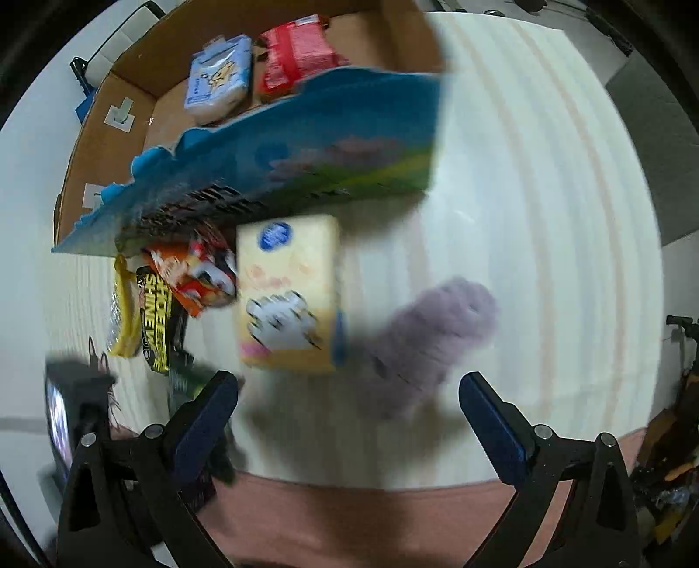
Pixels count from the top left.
Calculate the distance from the point at (397, 378) to the point at (441, 361). (Unit: m) No need to be exact.
Answer: 0.03 m
Can you tell me whether the blue picture board at (306, 144) or the point at (128, 254) is closer to the camera? Don't guess: give "can't see it" if it isn't shown.
Answer: the blue picture board at (306, 144)
the depth at the point at (576, 350)? (Unit: m) No need to be exact.
Answer: 0.14 m
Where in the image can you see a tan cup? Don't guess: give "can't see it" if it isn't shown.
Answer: can't see it
Compute the depth of the yellow pack at (288, 292) in camera coordinates. (Unit: m) No need to be exact. Don't guess: give "can't see it" if it isn't shown.
Answer: 0.15 m
Check whether the camera can see a purple fuzzy cloth. Reply YES or NO.
Answer: YES
